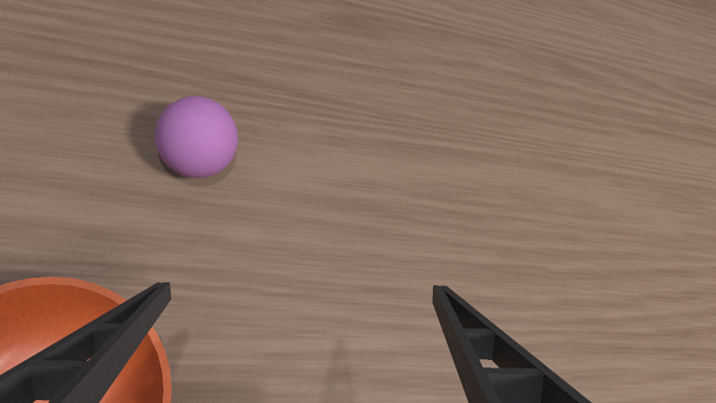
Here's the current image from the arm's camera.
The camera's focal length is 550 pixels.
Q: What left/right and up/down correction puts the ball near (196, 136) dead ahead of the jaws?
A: 5.6cm to the left; 2.4cm up
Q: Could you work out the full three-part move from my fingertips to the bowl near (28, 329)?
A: 11.6cm to the left; 4.7cm down; 7.1cm forward
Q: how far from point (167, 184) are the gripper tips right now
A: 16.2cm
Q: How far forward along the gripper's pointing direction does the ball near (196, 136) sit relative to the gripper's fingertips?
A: 12.3cm
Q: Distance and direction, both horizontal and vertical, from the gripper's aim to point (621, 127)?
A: 22.0cm to the right; 1.3cm up
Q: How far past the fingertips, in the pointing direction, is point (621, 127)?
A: 30.0cm
